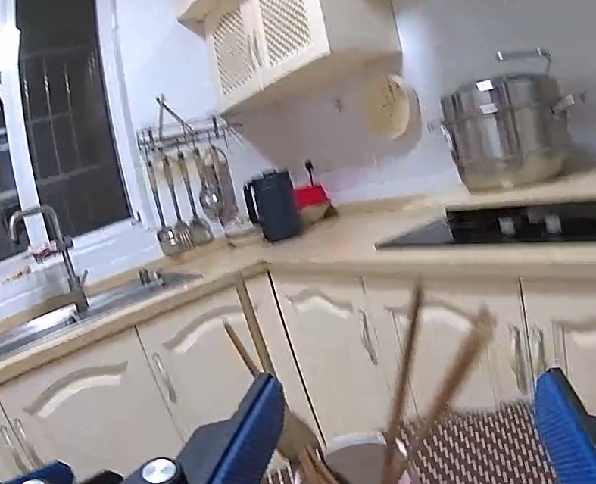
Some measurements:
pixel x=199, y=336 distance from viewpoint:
49.3 inches
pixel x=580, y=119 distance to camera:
41.0 inches
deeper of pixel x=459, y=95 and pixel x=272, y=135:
pixel x=272, y=135
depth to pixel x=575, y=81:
40.2 inches
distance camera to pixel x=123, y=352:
44.3 inches
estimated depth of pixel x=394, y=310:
39.0 inches
